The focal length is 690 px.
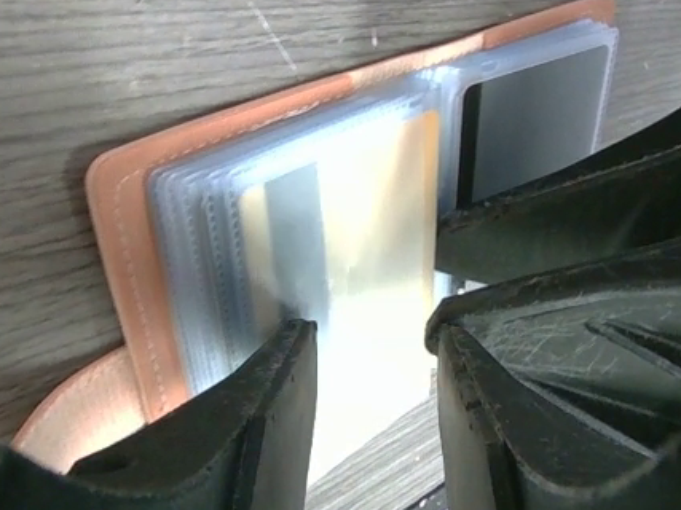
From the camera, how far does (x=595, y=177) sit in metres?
0.162

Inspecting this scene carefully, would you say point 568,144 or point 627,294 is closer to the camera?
point 627,294

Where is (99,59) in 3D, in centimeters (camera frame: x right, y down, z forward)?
(-3.8, -3.1, 11.2)

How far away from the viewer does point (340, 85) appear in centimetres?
14.5

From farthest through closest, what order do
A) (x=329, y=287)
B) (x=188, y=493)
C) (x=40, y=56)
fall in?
(x=329, y=287), (x=40, y=56), (x=188, y=493)

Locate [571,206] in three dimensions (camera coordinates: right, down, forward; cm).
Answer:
(5.7, -1.2, 16.5)

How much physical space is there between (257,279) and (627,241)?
9.5cm

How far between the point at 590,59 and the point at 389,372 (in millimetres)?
104

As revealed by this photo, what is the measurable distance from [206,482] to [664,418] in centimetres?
13.2

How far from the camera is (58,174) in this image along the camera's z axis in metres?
0.116

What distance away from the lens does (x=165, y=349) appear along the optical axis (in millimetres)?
140

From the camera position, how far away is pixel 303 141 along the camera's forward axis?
133 mm

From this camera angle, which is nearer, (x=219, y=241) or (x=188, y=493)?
(x=188, y=493)

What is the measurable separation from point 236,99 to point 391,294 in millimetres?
64

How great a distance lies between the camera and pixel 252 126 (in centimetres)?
13.4

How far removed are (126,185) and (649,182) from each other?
118 millimetres

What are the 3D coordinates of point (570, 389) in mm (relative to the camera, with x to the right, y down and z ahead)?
(53, 31, 156)

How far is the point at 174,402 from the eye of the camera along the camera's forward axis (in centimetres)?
14.7

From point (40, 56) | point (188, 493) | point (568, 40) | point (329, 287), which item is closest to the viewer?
point (188, 493)

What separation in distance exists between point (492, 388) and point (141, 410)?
0.261 feet

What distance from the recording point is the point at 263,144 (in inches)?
5.13

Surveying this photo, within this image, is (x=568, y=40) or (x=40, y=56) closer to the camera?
(x=40, y=56)

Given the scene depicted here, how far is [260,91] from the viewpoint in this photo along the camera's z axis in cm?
13.5
